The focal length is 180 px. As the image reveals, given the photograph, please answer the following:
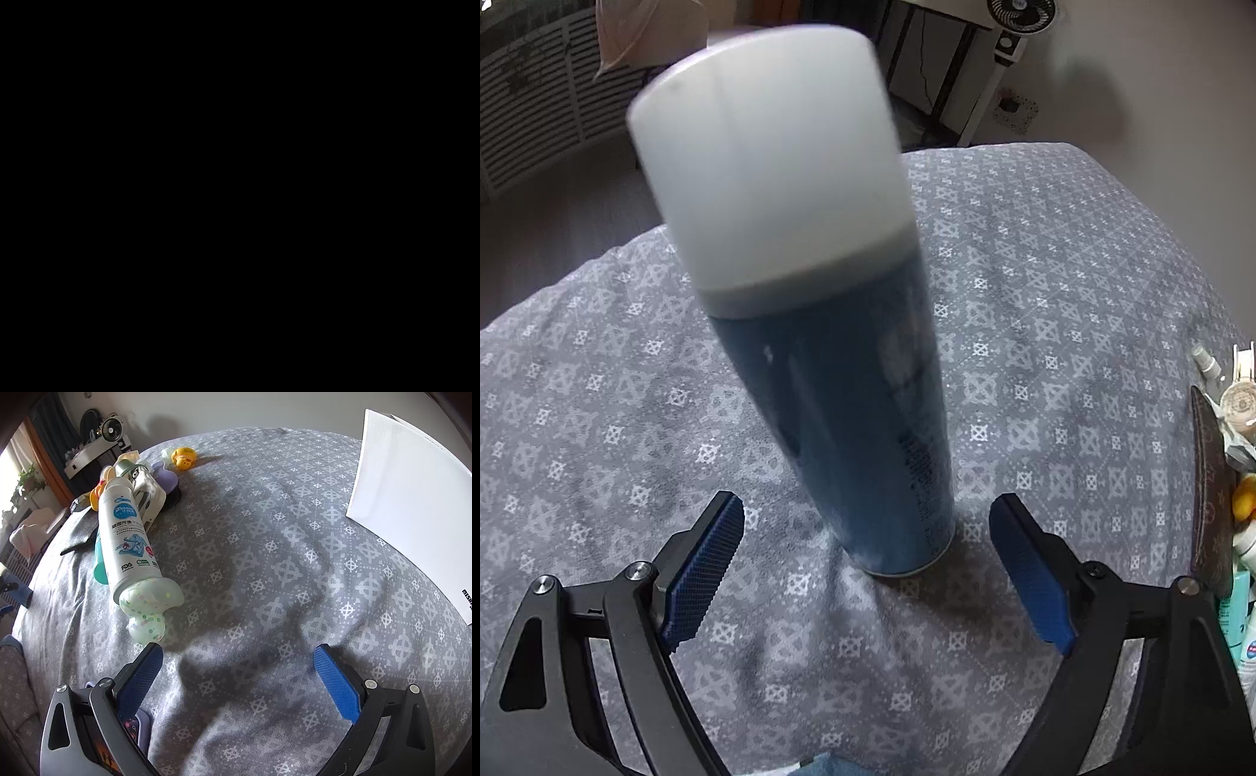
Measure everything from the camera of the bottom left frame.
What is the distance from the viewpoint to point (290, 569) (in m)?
0.131

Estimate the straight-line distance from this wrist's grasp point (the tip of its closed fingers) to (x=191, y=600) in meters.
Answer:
0.046

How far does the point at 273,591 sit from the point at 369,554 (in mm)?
95

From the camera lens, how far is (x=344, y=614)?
0.352 feet

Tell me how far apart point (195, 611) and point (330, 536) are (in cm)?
13.2

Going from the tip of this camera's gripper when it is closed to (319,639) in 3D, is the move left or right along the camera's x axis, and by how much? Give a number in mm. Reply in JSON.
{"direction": "right", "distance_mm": 56}

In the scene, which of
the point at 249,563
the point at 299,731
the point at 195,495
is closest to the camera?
the point at 299,731

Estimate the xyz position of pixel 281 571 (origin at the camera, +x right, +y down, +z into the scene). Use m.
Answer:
(0.037, -0.016, 0.132)

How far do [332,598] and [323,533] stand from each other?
62 mm

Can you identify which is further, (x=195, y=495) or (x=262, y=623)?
(x=195, y=495)

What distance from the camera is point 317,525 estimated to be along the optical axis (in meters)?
0.144

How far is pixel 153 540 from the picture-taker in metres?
0.174

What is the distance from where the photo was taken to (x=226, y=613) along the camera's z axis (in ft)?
0.413

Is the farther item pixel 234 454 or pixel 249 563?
pixel 234 454

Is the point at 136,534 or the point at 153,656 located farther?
the point at 136,534

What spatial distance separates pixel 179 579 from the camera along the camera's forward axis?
14.6 centimetres

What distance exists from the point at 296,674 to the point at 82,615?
21.3cm

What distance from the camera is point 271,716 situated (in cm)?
8.9

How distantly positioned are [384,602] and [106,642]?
0.782 feet

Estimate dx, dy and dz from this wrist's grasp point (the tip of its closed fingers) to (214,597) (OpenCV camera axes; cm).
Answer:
(-1.5, -3.3, 0.4)

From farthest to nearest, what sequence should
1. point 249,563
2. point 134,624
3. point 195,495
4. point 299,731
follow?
point 195,495, point 249,563, point 134,624, point 299,731

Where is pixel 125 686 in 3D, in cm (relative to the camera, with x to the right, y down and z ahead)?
(-5.1, 4.4, 6.3)

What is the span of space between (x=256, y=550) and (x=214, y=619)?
2.61 inches

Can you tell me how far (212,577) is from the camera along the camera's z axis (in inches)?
5.55

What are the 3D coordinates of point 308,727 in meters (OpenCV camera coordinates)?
(0.047, 0.086, 0.081)

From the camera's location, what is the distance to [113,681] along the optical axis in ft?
0.211

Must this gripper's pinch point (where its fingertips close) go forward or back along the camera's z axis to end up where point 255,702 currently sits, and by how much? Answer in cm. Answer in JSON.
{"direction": "back", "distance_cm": 3.3}
